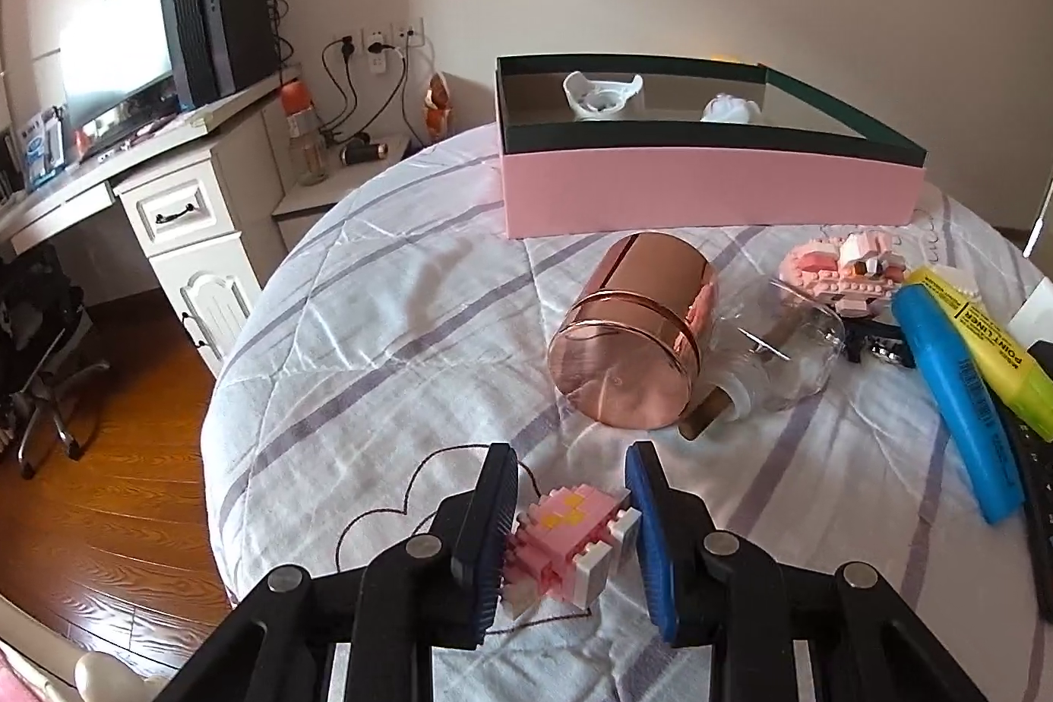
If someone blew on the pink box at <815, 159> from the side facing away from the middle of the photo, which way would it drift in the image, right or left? left
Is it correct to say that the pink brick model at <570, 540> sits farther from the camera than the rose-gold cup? no
